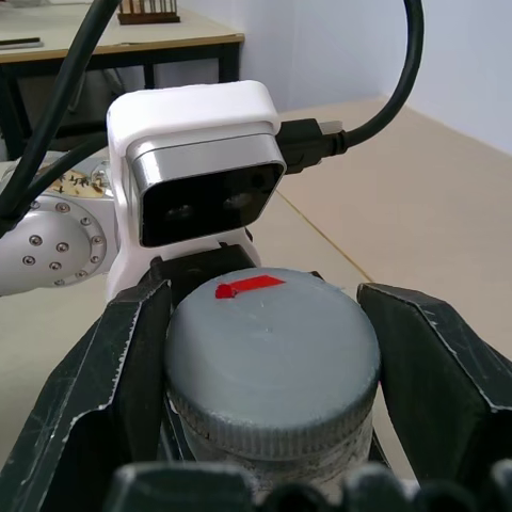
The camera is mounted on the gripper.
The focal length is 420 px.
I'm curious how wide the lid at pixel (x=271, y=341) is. 4.4 centimeters
